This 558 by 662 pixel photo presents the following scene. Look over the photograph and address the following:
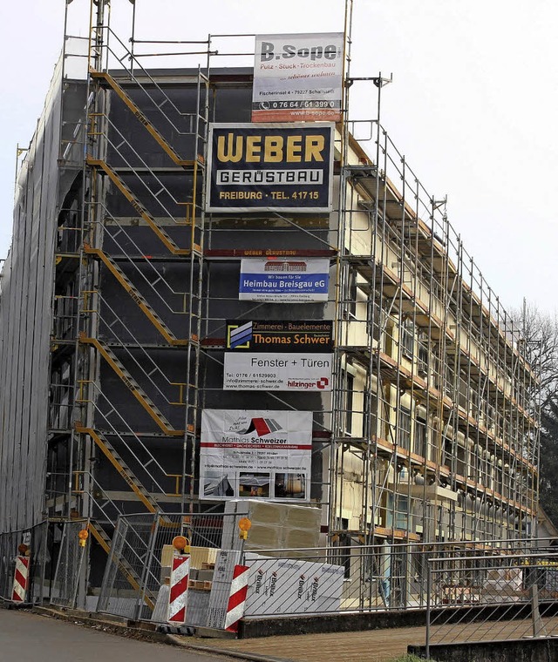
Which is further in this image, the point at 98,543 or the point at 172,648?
the point at 98,543

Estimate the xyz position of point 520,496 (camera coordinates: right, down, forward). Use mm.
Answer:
(10959, 7523, 55062)

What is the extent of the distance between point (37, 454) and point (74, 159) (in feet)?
25.0

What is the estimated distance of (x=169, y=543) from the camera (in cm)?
2159

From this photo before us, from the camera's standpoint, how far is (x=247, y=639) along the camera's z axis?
16.7m

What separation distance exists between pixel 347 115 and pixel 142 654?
18286mm

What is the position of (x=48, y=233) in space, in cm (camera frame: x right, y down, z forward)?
(-606, -256, 3195)

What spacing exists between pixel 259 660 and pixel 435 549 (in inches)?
801

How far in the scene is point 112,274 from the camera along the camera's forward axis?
29641 millimetres

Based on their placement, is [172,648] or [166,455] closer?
[172,648]

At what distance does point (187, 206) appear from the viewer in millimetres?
29438

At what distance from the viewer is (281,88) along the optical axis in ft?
96.5

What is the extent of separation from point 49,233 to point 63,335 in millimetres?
2706

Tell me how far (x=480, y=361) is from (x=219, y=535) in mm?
25360

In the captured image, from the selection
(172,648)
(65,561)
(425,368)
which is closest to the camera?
(172,648)

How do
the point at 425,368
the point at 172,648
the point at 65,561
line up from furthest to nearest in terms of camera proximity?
the point at 425,368 > the point at 65,561 > the point at 172,648

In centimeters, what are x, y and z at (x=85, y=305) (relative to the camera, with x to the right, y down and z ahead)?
(-468, -62, 2947)

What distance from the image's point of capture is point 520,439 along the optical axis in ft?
192

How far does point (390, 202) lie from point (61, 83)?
9123 mm

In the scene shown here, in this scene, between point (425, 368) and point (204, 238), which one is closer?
point (204, 238)

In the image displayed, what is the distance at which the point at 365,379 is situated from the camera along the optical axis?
102 feet

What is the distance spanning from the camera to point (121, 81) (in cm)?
3050

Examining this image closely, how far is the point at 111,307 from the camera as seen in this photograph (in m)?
29.6
